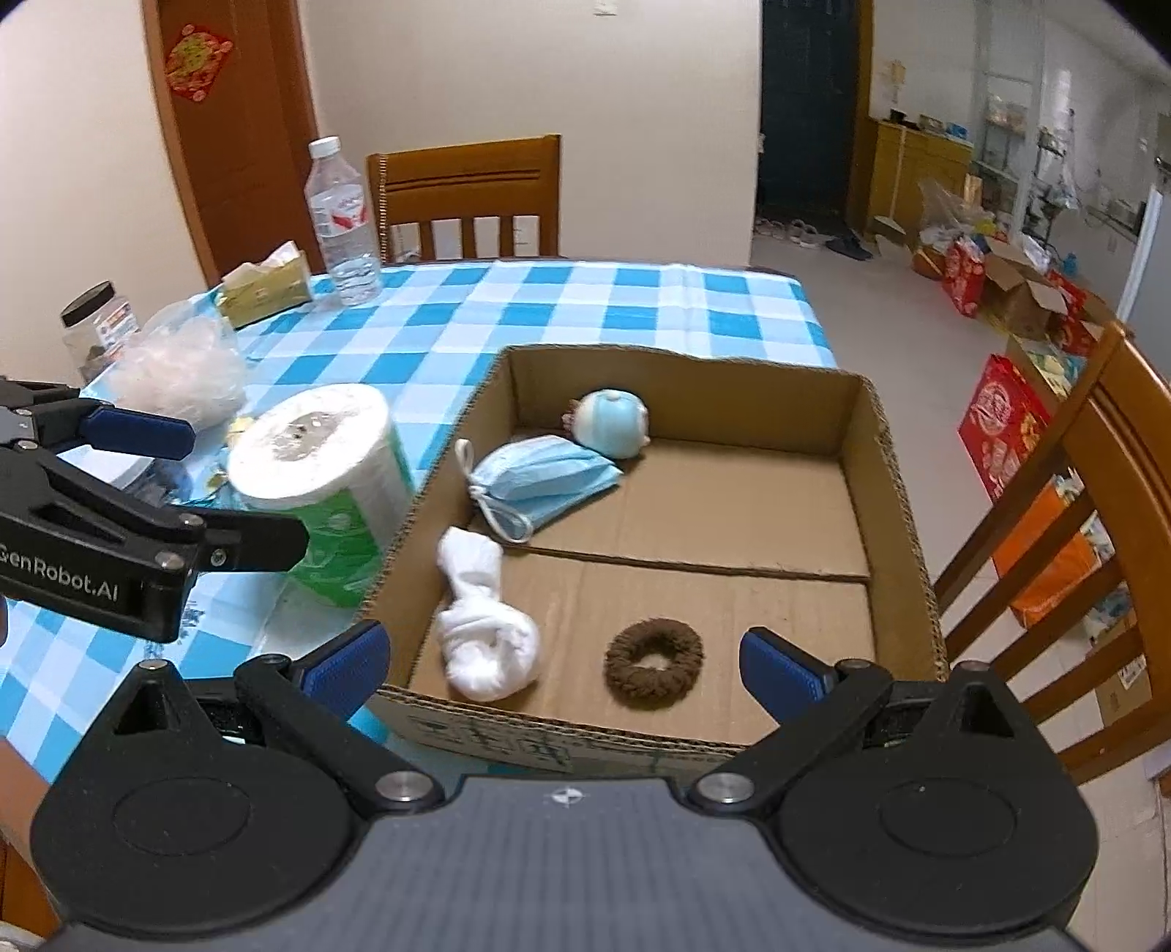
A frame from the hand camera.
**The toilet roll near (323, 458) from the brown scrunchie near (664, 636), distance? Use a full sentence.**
The distance separating the toilet roll near (323, 458) and the brown scrunchie near (664, 636) is roughly 19.2 cm.

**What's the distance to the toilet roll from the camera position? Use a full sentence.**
The toilet roll sits 25.7 cm from the camera.

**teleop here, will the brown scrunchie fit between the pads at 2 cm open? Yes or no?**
no

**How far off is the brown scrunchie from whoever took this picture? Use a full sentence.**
The distance between the lens and the brown scrunchie is 25.8 cm.

